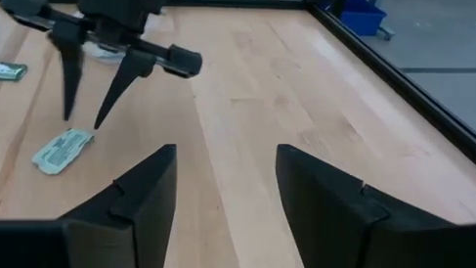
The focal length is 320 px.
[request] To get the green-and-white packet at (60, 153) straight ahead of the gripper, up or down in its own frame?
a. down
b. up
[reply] a
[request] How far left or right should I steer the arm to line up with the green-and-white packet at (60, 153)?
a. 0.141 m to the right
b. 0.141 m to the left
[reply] b
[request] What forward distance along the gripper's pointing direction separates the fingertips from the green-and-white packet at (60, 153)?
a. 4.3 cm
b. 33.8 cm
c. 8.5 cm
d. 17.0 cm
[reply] d
